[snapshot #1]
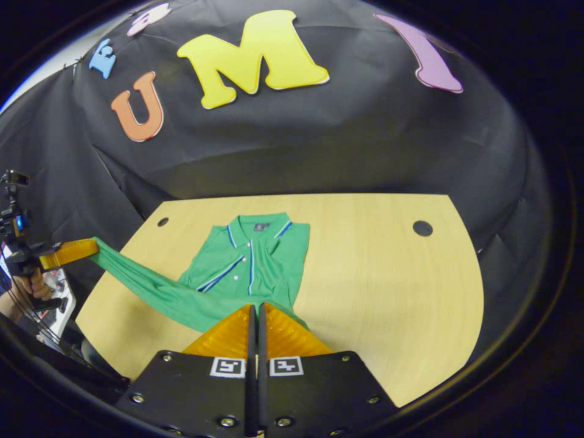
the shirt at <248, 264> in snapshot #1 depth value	41.7 cm
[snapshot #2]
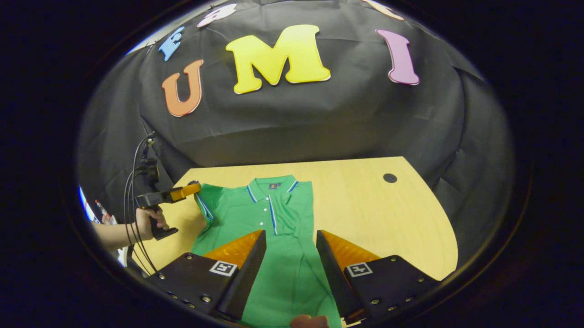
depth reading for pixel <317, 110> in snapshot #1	39.3 cm
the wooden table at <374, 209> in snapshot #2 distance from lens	35.6 cm
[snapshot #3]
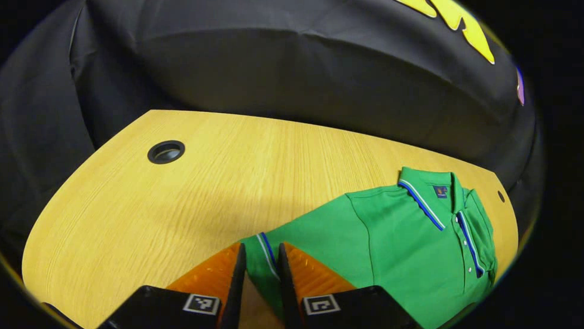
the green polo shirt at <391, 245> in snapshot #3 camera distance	14.8 cm
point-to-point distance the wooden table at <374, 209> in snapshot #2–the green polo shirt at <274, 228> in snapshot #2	28.2 cm
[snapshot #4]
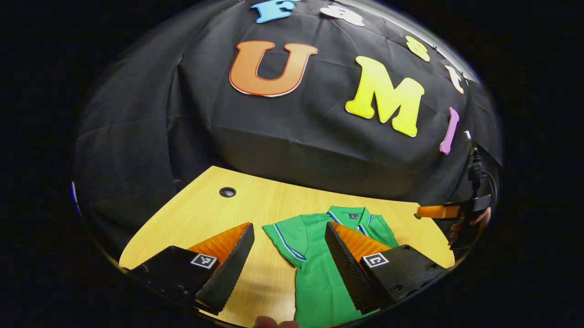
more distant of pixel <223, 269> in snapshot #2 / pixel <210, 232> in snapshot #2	Pixel <210, 232> in snapshot #2
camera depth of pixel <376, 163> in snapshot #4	48.4 cm
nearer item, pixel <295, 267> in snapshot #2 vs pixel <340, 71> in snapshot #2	Pixel <295, 267> in snapshot #2
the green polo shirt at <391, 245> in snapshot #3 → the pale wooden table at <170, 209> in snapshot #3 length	21.0 cm
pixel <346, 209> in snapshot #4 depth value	44.3 cm
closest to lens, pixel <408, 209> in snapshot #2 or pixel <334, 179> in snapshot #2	Pixel <408, 209> in snapshot #2
